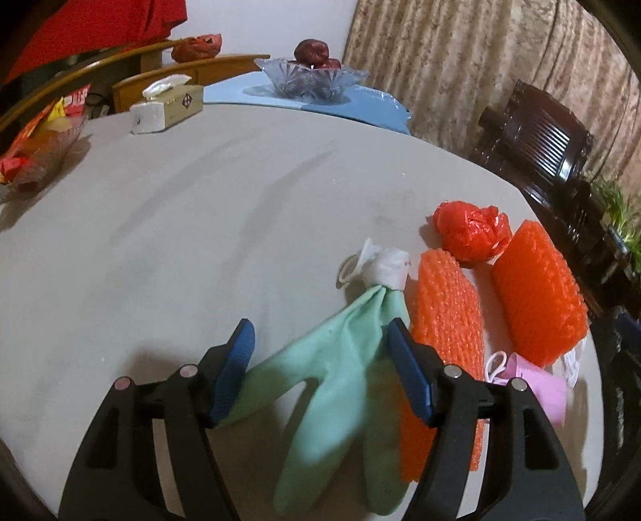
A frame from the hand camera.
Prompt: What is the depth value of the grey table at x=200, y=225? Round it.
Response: 7 in.

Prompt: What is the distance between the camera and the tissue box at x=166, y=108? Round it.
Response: 10 in.

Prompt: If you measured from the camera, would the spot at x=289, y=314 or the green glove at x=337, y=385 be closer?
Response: The green glove at x=337, y=385 is in front.

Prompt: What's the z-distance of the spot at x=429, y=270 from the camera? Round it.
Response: Estimated at 5 in.

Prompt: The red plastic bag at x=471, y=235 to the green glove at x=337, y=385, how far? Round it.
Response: Estimated: 6 in.

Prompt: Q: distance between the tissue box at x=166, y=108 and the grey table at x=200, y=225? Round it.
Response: 11 in

